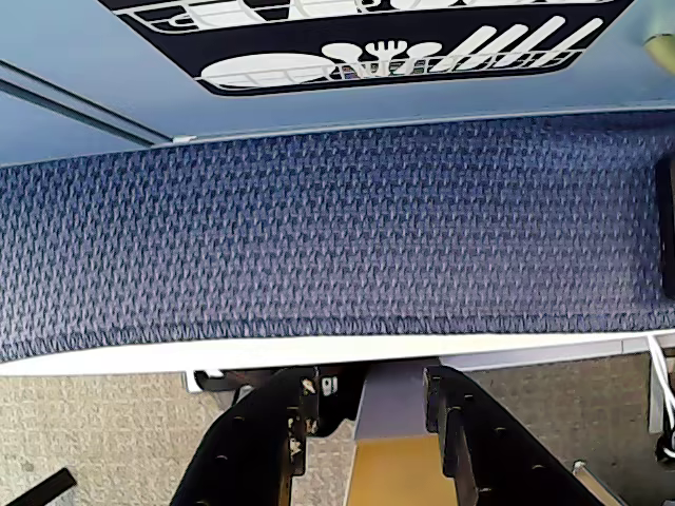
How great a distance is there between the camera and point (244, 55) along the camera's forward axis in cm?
25.4

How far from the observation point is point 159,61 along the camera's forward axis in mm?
253

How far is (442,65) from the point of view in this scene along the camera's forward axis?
28.0 centimetres

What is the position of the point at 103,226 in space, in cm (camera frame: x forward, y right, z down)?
(40.4, -15.3, -1.4)

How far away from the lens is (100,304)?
409 mm

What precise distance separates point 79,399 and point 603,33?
72.9cm

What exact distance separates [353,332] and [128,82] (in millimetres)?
189

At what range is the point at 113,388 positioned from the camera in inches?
30.83

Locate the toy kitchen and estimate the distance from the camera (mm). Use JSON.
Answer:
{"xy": [96, 63], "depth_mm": 251}

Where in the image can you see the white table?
[159,353]

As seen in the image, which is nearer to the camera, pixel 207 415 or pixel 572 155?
pixel 572 155

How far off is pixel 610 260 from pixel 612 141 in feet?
0.219

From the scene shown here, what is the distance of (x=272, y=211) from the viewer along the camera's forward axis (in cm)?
39.4

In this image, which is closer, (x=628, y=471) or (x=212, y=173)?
(x=212, y=173)

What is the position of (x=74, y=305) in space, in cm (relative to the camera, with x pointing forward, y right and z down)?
(41.1, -17.5, 3.4)

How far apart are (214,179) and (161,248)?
0.052 metres

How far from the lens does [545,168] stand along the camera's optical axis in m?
0.382

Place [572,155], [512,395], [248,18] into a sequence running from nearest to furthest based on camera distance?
[248,18], [572,155], [512,395]

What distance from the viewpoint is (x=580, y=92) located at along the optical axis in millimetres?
334
